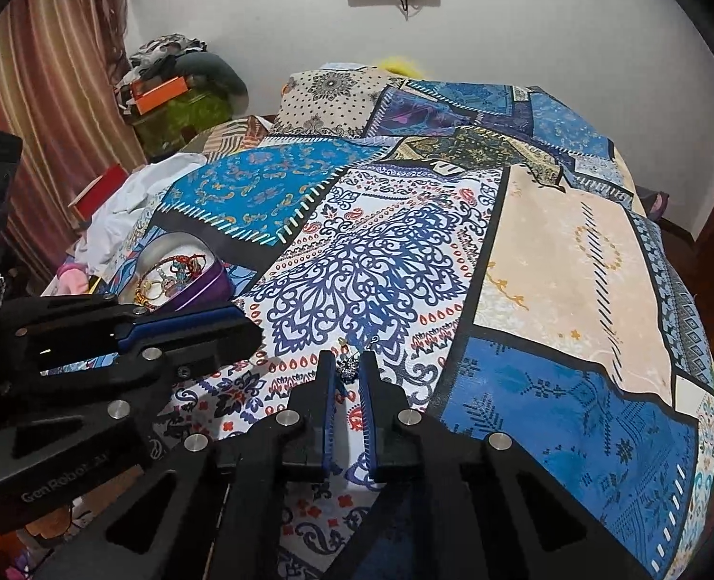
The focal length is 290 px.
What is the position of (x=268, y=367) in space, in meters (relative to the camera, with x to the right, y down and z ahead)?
(-0.042, 0.037, 0.132)

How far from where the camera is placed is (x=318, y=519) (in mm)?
74

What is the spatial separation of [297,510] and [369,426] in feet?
0.136

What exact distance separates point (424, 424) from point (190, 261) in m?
0.209

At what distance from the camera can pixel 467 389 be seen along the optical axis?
11.3cm

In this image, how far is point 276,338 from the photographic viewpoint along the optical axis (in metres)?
0.143

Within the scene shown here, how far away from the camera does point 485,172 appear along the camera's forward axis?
219 mm

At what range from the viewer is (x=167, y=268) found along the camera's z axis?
20.6cm

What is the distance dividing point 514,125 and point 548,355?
1.857ft

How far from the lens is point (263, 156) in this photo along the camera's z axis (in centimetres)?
33.9

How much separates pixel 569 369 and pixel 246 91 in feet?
6.152

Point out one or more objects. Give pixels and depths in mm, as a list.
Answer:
- blue earring (349, 368): 126 mm

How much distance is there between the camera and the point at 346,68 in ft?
1.840

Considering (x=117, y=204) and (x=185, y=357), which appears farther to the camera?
(x=117, y=204)

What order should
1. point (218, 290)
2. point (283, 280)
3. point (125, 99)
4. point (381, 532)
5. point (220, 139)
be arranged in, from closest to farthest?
1. point (381, 532)
2. point (283, 280)
3. point (218, 290)
4. point (220, 139)
5. point (125, 99)

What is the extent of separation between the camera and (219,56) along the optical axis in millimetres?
1068

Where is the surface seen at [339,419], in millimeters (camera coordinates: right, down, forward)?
(-6, 50, 105)

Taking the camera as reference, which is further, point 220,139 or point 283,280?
point 220,139
